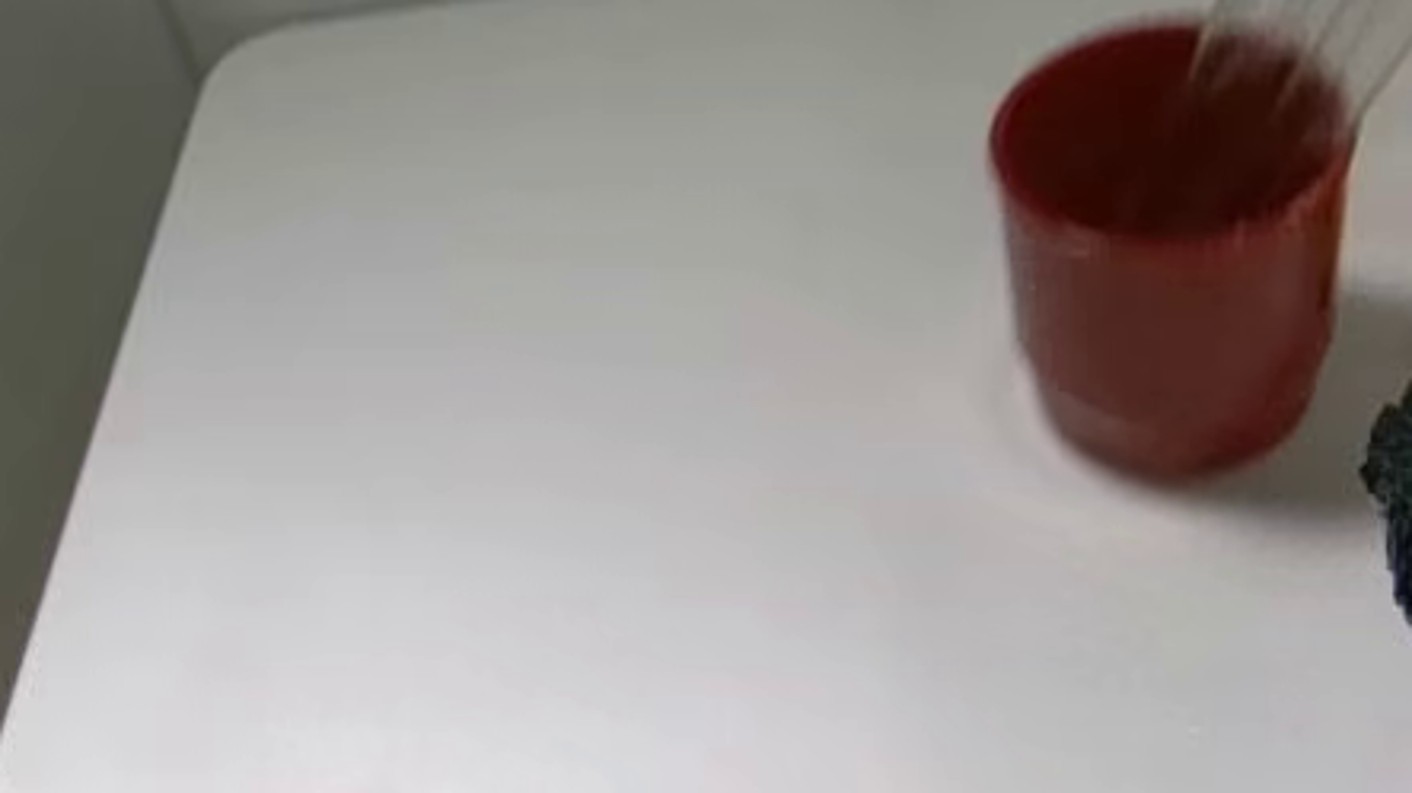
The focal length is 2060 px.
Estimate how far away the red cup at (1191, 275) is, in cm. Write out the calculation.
Actual size ≈ 11.1 cm
Edge pixels: (1153, 23), (1221, 470)
Size in pixels = √((1221 − 1153)² + (470 − 23)²) = 452 px
Distance from the camera = focal length × actual size / size in pixels = 2060 × 11.1 / 452 = 50.6 cm
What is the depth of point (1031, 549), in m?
0.518
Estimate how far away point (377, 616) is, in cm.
56.8
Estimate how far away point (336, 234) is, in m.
0.676
